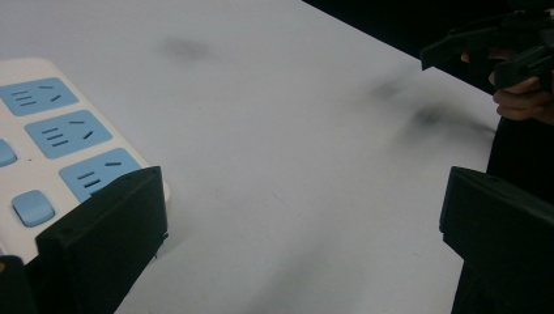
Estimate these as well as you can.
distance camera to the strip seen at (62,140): 6.2 inches
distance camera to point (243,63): 13.5 inches
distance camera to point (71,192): 5.4 inches
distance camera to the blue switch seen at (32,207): 5.0 inches
